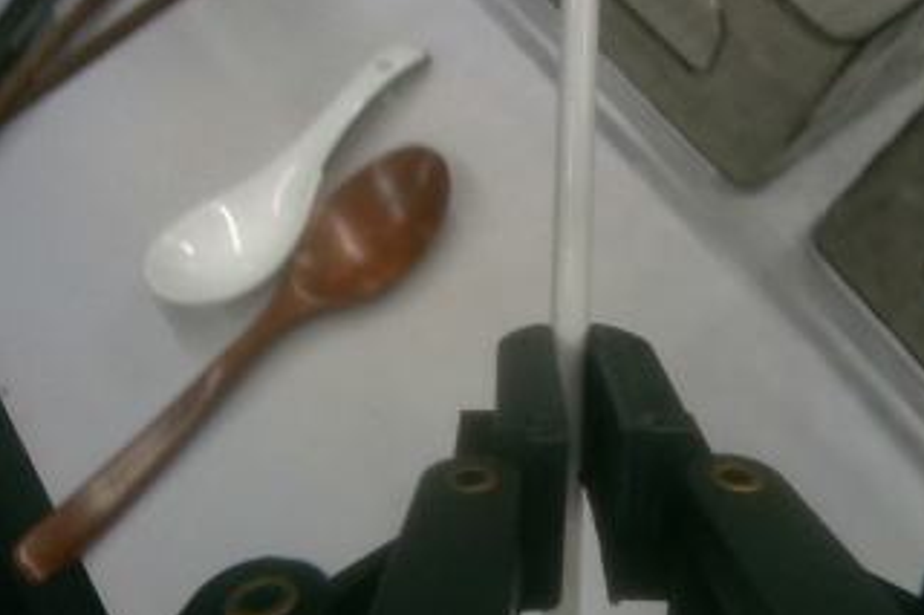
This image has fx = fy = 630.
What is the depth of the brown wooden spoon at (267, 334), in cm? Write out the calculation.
Physical size ≈ 18.3 cm
Edges: (25, 577), (444, 158)
Size in pixels = √((444 − 25)² + (577 − 158)²) = 593 px
Distance = focal length × physical size ÷ size in pixels = 630 × 18.3 ÷ 593 = 19.4 cm
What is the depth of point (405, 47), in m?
0.246
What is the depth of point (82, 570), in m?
0.193
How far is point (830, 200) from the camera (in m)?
0.229
